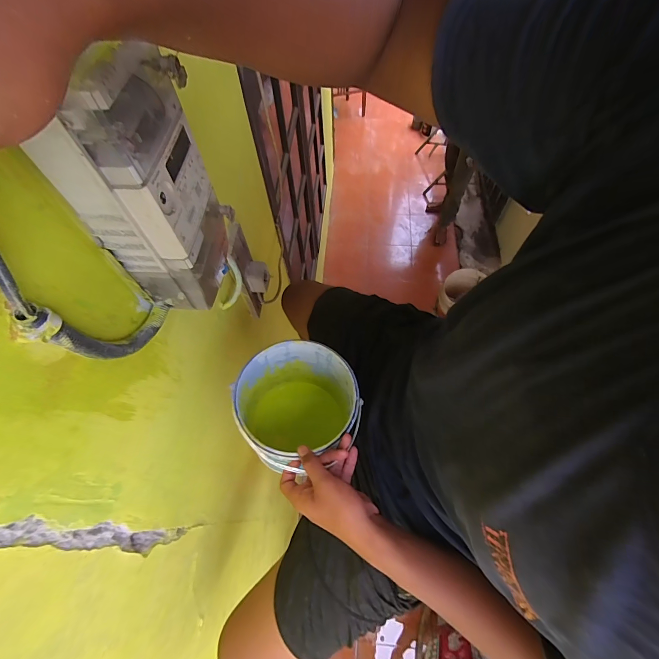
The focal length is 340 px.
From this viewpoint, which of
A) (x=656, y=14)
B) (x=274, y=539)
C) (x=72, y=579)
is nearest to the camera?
(x=656, y=14)

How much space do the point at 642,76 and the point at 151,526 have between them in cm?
67.7

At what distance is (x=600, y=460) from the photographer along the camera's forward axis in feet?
0.589

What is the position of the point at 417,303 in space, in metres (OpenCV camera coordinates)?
(0.715, -0.209, 2.735)

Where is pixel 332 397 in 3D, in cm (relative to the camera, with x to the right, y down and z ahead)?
(0.6, 14.1, 69.6)

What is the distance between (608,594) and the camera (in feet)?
0.595

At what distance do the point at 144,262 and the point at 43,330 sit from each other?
0.436 ft

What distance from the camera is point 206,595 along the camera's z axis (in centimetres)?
71.7

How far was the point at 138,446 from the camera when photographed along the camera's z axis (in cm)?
46.3

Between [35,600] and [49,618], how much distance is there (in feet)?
0.121

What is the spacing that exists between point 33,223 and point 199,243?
0.501 ft

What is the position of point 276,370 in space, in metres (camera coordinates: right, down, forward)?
(-0.099, 0.075, 0.625)

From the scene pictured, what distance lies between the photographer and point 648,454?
0.160m

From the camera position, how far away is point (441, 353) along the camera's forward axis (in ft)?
1.200

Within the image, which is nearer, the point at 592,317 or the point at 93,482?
the point at 592,317

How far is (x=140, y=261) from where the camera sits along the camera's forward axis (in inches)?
15.23

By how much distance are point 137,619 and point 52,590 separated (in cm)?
20.8

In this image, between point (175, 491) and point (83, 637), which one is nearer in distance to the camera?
point (83, 637)

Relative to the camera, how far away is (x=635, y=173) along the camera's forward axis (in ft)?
0.574

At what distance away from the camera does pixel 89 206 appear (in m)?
0.319

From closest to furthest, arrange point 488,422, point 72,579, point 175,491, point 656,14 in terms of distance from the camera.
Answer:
point 656,14 < point 488,422 < point 72,579 < point 175,491

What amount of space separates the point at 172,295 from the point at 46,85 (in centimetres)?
32.6
